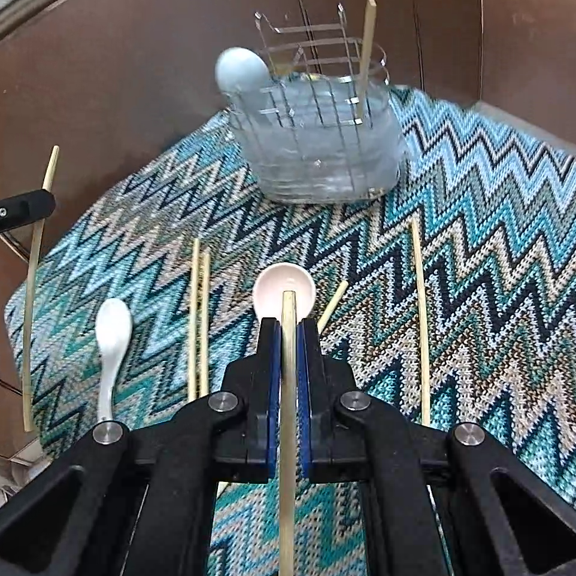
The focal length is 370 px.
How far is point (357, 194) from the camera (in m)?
0.331
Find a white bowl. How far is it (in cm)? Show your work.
Position in the image: (284, 276)
Opposite edges: (252, 289), (315, 293)
Span in pixels = sqrt((315 - 252)^2 + (293 - 289)^2) = 63 px
Actual span: about 5.0 cm
Depth = focal length * actual span / span in pixels = 370 * 5.0 / 63 = 29.4 cm
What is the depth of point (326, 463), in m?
0.067
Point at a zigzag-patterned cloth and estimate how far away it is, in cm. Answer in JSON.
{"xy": [553, 262], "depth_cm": 24.7}
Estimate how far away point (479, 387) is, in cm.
20.8
